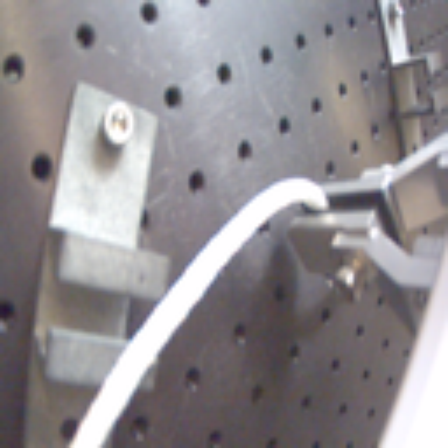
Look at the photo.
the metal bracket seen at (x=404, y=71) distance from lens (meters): 0.22
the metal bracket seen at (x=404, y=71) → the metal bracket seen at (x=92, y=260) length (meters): 0.22
